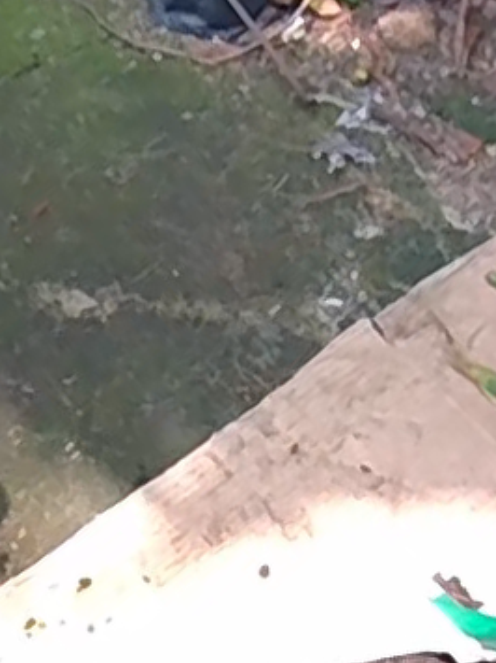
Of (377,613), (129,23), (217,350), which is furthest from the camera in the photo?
(129,23)

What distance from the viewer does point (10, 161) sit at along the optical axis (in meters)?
1.030

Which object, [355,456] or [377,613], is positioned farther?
[355,456]

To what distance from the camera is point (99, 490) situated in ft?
2.614

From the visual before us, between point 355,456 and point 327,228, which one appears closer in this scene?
point 355,456

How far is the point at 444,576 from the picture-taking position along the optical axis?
69.5 centimetres

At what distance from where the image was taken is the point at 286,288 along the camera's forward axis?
88.0 centimetres

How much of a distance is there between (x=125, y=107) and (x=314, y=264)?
294mm

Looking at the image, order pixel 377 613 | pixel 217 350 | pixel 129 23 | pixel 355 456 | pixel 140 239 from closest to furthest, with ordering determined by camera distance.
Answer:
pixel 377 613 < pixel 355 456 < pixel 217 350 < pixel 140 239 < pixel 129 23

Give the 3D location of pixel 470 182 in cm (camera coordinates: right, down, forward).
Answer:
(20.6, -13.7, 96.8)

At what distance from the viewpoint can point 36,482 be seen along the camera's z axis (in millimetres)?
805

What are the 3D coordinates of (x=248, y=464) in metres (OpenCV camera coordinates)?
(0.001, 0.098, 0.779)

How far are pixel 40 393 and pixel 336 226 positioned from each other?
0.291 metres

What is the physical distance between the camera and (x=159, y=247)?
36.70 inches

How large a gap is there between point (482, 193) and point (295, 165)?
173mm

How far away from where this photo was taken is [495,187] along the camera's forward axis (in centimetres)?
95.7

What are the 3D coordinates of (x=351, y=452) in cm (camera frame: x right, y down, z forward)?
(7.7, 9.0, 77.5)

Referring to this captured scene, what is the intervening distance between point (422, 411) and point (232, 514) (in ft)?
0.532

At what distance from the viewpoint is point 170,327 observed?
0.874 meters

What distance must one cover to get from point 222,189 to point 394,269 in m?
0.190

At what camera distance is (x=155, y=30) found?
3.703 feet

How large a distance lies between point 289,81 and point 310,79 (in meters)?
0.035

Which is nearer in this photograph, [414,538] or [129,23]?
[414,538]
